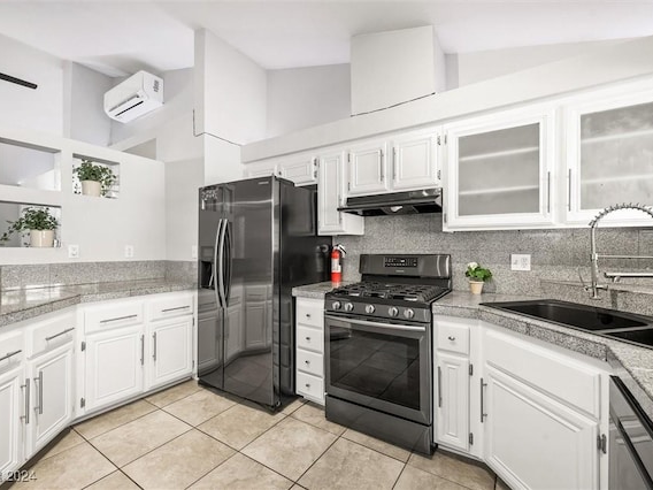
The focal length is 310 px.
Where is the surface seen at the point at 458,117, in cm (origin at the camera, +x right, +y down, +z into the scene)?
(92, -88, 212)

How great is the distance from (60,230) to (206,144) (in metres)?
1.42

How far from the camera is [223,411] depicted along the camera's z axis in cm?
246

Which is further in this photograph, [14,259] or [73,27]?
[73,27]

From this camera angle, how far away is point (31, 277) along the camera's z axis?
260 cm

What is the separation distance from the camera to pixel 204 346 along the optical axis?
2.84m

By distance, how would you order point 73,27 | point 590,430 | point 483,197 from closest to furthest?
point 590,430
point 483,197
point 73,27

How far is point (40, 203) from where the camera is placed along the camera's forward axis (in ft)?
8.49

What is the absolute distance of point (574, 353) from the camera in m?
1.22

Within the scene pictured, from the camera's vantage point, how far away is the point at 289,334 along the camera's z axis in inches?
99.4

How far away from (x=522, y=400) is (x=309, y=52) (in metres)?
3.31

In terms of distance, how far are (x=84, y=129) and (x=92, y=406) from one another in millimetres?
3656

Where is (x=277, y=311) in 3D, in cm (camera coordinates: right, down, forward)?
(-37, 51, 242)

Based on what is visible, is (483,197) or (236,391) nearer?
(483,197)

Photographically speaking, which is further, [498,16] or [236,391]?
[236,391]

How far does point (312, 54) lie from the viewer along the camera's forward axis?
3.13 m

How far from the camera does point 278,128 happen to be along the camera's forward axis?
11.8 ft

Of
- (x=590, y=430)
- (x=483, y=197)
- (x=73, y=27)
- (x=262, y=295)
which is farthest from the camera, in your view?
(x=73, y=27)

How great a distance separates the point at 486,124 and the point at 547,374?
151 centimetres

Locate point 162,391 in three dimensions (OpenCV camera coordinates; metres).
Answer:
(-1.42, 1.28, 2.79)

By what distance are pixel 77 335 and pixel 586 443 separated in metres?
2.93

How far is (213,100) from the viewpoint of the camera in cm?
307

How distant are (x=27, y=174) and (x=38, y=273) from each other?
4.22ft
